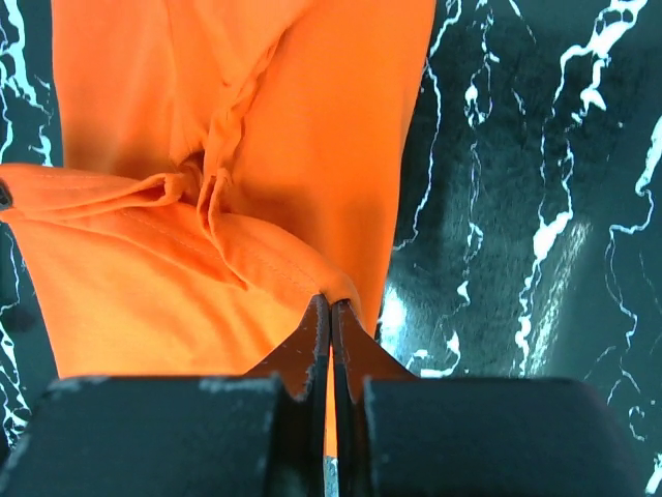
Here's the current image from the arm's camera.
The estimated depth of the point at (236, 402) from the camera is 3.3cm.
The photo places the point at (242, 155) at a depth of 22.0cm.
The range from the camera to the point at (227, 432) is 3.2cm.
The point at (524, 27) appears at a camera distance of 19.2cm.
In this photo, of the point at (359, 344) and the point at (266, 312), the more distant one is the point at (266, 312).
The distance from the camera to the point at (9, 315) is 28.9cm.
